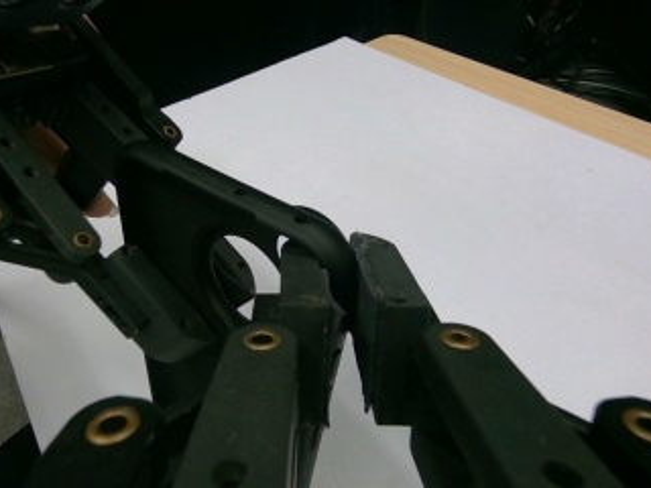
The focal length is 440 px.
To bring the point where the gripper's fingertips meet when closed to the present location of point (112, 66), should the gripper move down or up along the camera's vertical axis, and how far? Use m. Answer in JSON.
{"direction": "up", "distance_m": 0.071}

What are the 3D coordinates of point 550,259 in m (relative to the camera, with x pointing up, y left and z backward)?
(-0.011, -0.159, -0.324)

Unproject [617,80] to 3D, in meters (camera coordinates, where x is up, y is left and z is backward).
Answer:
(0.623, -1.106, -1.745)

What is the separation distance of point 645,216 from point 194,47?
47.43 inches

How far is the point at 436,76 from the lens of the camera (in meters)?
0.522

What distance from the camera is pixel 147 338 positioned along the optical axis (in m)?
0.128

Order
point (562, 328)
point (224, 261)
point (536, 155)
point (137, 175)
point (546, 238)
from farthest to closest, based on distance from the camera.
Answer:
point (536, 155) → point (546, 238) → point (562, 328) → point (224, 261) → point (137, 175)

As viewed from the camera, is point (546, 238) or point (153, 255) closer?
point (153, 255)

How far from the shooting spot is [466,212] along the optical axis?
1.180 ft

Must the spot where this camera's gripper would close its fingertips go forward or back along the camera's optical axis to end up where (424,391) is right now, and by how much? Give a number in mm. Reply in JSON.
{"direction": "back", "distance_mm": 40}

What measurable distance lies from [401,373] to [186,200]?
0.199 feet

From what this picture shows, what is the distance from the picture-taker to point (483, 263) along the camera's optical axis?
0.322m

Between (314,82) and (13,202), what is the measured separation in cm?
45.0

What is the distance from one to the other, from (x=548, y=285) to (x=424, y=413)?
10.63 inches

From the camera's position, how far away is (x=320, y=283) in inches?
3.21

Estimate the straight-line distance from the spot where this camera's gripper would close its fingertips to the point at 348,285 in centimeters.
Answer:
2.1

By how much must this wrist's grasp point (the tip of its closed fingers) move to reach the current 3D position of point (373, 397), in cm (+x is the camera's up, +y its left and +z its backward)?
(-2.2, -0.7, 3.2)

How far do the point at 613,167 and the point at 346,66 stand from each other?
310mm

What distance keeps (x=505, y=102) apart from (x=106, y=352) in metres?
0.443

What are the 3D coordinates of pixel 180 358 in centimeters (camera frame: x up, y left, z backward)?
(-3.4, 4.4, -13.0)

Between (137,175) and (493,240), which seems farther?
(493,240)

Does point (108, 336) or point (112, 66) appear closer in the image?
point (112, 66)

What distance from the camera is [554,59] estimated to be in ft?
5.704

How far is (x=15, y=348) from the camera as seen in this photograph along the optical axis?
28.0cm

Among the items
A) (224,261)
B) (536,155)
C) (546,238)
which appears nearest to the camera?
(224,261)

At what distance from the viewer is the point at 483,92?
0.491 metres

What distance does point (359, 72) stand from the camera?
535 mm
